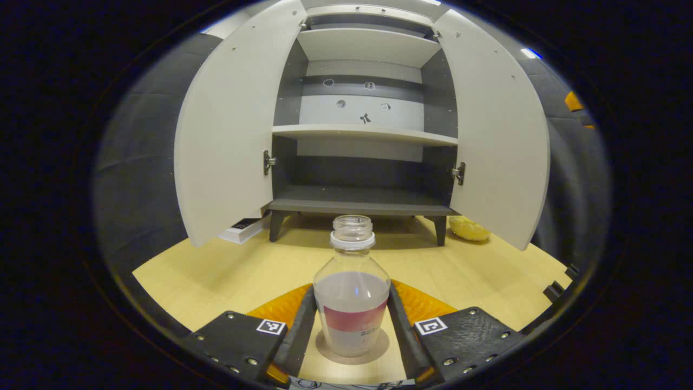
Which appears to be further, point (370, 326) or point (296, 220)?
point (296, 220)

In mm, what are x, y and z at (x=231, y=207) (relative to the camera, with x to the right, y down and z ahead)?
(-201, 19, 258)

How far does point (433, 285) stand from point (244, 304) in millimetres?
370

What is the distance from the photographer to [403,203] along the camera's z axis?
1.404ft

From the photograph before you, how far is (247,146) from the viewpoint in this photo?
288 mm

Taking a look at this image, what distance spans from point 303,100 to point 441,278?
30.70 inches

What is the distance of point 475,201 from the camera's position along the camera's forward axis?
319mm

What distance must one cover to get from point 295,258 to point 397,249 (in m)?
0.262

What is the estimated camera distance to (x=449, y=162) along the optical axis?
0.423 metres

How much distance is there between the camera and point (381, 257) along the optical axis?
39.2cm

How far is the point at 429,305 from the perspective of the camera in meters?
0.090

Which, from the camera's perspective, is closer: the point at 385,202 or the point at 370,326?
the point at 370,326

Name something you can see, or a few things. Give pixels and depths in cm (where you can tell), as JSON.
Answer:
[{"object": "coaster", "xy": [379, 346]}, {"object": "table", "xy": [217, 277], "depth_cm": 26.1}]

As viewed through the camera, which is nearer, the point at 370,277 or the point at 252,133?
the point at 370,277

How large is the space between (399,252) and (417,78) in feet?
2.438

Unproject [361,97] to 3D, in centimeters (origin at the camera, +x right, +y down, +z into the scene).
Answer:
(5.8, -43.5, 55.5)

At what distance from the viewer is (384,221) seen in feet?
1.975

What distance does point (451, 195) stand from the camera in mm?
418
